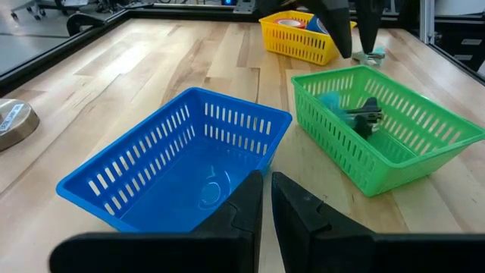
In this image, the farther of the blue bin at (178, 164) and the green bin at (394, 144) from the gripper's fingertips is the green bin.
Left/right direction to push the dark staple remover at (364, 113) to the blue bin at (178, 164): left.
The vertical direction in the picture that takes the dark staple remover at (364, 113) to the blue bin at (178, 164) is down.
